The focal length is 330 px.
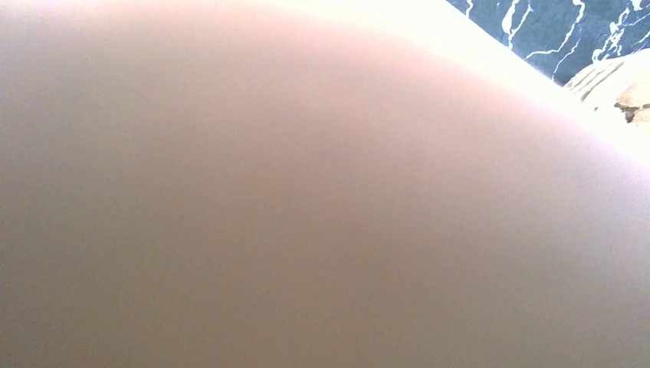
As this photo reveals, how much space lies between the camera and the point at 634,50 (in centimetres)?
33.3

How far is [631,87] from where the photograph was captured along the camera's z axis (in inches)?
10.91

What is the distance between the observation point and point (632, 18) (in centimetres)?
32.9

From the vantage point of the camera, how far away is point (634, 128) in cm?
29.8

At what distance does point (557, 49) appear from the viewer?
33.3cm

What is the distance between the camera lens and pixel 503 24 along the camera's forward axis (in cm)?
32.9

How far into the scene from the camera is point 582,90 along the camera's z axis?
0.874ft
